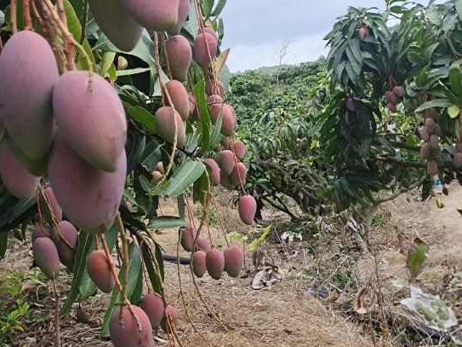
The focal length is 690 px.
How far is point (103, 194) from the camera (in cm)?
67.4
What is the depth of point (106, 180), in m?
0.677
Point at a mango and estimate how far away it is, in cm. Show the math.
Location: (90, 118)
Endpoints: (70, 71), (113, 170)
Size in pixels = √((113 - 70)² + (170 - 71)²) = 108 px
Real size ≈ 9.8 cm
Distance from the camera = focal length × real size / size in pixels = 690 × 9.8 / 108 = 62.6 cm
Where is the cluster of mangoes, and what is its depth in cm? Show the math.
Location: (59, 131)
Endpoints: (10, 38), (108, 228)
Size in pixels = √((108 - 10)² + (228 - 38)²) = 214 px
Real size ≈ 19.7 cm
Distance from the camera = focal length × real size / size in pixels = 690 × 19.7 / 214 = 63.5 cm
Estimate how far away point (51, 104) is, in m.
0.644
